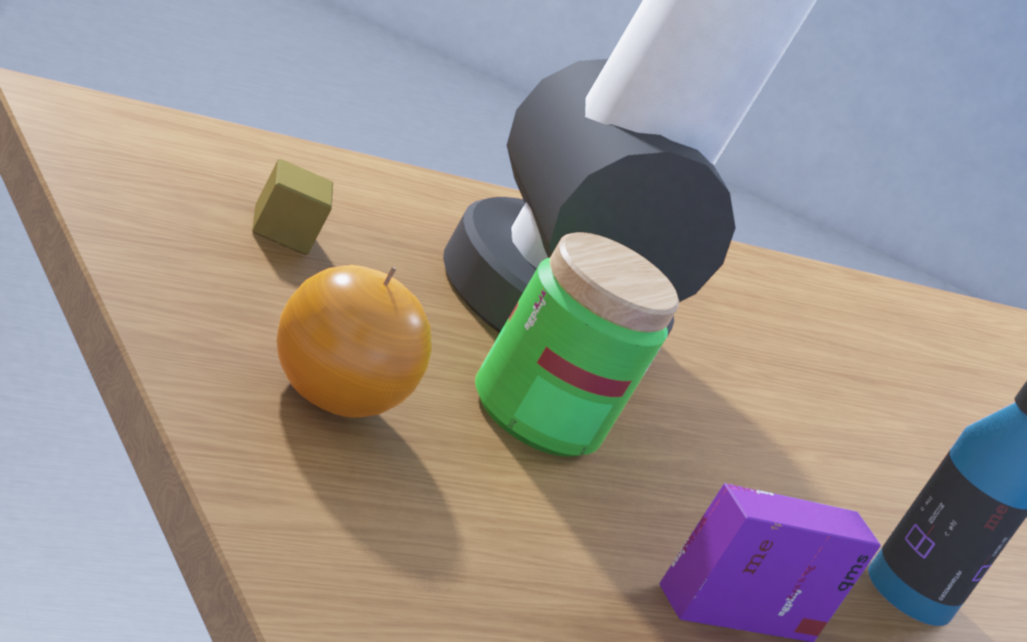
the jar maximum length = 118 mm.
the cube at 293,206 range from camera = 1210 mm.
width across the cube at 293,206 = 39 mm.
